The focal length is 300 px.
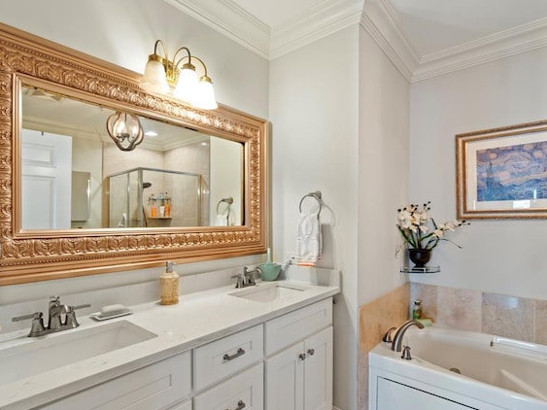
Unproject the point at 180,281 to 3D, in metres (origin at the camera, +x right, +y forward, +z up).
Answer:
(-0.52, 1.69, -0.43)

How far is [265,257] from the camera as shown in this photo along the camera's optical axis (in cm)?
224

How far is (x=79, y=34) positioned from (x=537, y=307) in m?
3.11

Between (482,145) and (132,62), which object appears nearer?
(132,62)

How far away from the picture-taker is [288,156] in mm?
2181

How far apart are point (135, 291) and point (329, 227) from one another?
46.1 inches

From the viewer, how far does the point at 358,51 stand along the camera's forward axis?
1836mm

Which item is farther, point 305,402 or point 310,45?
point 310,45

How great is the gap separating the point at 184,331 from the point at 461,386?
1.50 m

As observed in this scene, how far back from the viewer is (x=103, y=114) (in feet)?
4.84

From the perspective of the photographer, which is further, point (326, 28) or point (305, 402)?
point (326, 28)

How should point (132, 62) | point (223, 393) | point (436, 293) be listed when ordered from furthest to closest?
1. point (436, 293)
2. point (132, 62)
3. point (223, 393)

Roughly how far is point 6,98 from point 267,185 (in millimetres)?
1468

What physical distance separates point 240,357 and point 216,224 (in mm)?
886

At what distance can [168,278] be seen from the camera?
154cm

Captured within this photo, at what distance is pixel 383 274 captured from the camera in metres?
2.11

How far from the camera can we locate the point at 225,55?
2.01 metres

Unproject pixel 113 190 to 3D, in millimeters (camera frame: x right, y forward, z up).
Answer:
(-775, 1488, 67)

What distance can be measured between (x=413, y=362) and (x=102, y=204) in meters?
1.94

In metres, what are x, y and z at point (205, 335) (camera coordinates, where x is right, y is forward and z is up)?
(-0.25, 1.13, -0.49)

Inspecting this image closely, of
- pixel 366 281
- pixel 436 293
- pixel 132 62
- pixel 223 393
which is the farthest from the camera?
pixel 436 293

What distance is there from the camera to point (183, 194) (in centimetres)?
179

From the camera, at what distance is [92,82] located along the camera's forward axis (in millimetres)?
1422
